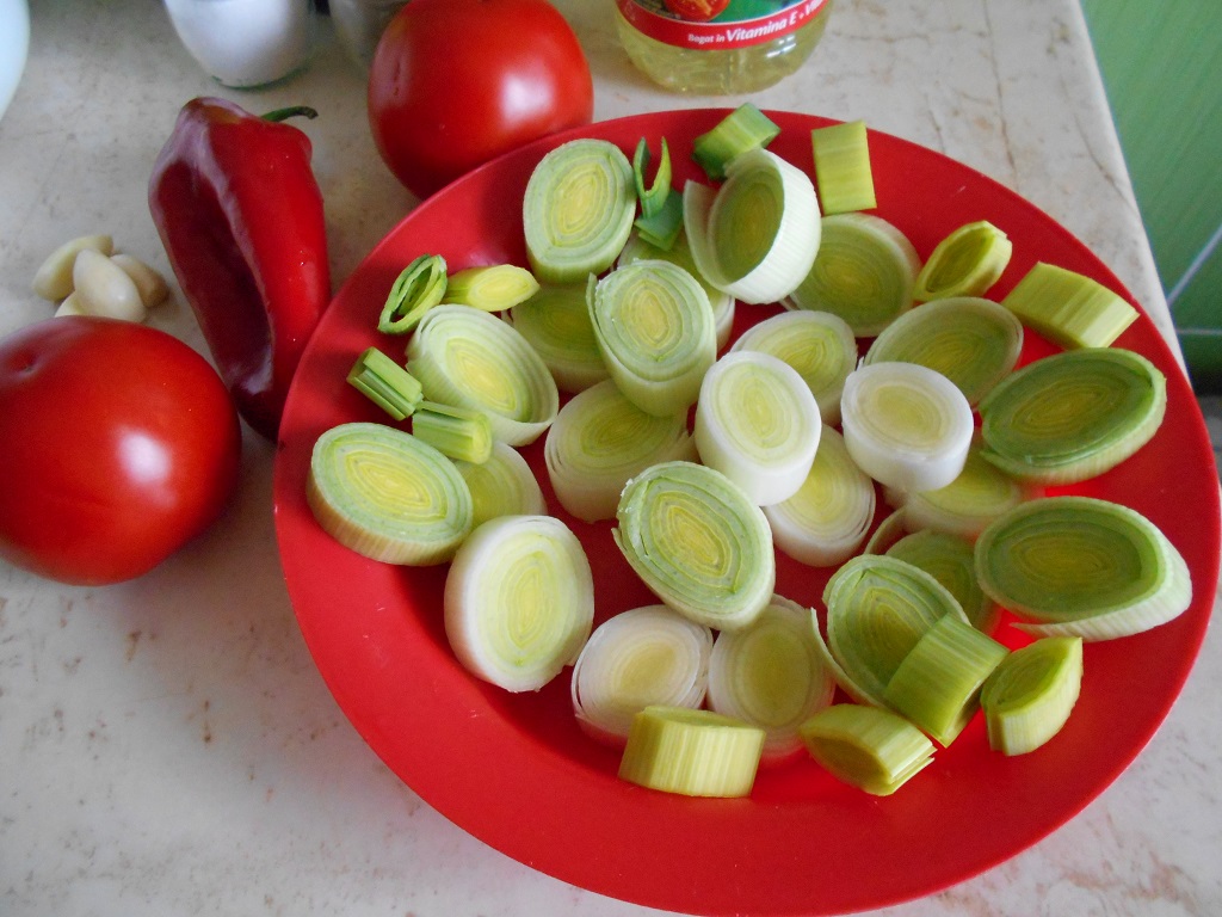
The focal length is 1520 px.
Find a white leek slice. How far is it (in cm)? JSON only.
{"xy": [1081, 567], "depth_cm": 38.4}
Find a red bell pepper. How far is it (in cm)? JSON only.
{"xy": [245, 245], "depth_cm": 43.7}
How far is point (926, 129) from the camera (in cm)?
51.5
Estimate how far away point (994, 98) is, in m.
0.519
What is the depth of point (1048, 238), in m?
0.439
